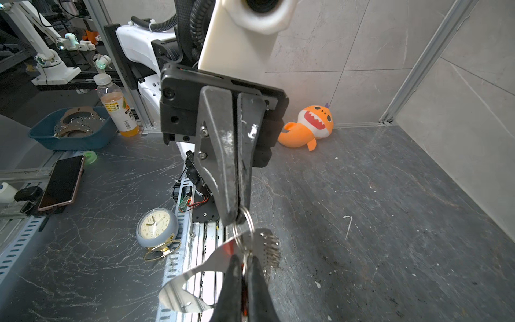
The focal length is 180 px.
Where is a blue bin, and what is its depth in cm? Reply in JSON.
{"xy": [72, 131], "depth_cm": 63.4}
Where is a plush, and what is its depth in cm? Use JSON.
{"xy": [309, 127], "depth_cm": 61.7}
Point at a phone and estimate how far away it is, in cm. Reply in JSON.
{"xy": [62, 182], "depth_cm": 50.0}
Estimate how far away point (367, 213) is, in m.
0.48
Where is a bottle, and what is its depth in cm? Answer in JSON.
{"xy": [117, 109], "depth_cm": 58.9}
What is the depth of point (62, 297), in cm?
35.8
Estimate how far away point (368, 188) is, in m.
0.54
